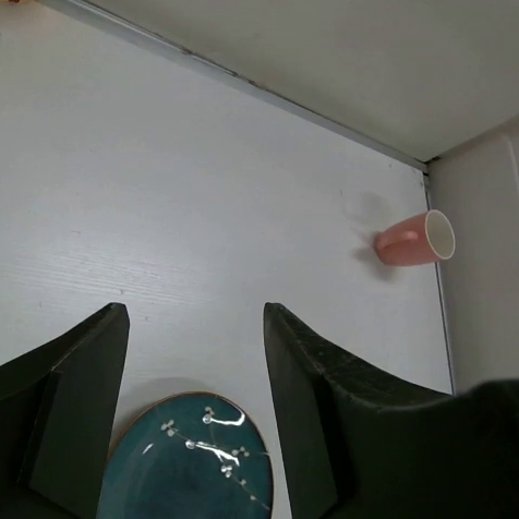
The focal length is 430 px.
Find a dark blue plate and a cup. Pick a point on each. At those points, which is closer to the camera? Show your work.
Dark blue plate: at (191, 459), depth ≈ 46.2 cm
Cup: at (421, 240), depth ≈ 66.7 cm
Depths: 46.2 < 66.7
Closer: dark blue plate
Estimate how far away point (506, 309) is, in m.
0.782
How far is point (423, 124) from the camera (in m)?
0.806
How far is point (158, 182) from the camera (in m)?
0.529
